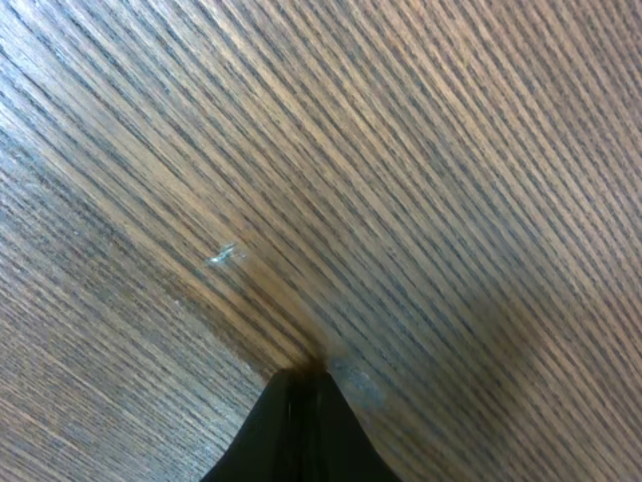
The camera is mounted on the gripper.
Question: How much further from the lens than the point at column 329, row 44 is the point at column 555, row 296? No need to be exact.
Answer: 23 mm

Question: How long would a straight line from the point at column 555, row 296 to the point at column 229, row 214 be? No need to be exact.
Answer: 75 mm

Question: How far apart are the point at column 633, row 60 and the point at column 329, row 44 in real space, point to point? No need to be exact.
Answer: 60 mm

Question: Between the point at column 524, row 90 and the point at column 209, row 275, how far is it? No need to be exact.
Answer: 71 mm

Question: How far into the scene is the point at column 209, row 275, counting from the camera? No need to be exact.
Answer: 85 mm

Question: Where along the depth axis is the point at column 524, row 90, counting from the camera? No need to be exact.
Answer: 84 mm

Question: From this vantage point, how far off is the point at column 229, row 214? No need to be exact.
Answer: 82 mm

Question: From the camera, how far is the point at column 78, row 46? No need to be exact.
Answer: 70 mm

